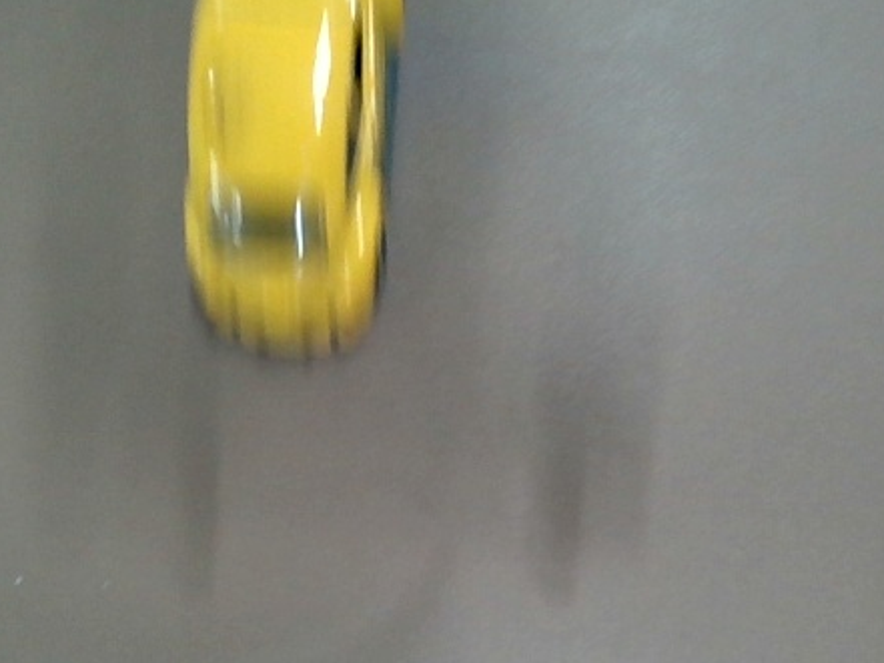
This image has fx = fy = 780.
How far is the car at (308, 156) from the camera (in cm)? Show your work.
Real span ≈ 4.1 cm
Edge pixels: (186, 150), (385, 160)
Span in pixels = √((385 − 186)² + (160 − 150)²) = 199 px
Distance = focal length × real span / span in pixels = 780 × 4.1 / 199 = 16.1 cm
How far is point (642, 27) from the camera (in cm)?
19.3
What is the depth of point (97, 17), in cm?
19.5
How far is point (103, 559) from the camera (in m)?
0.20
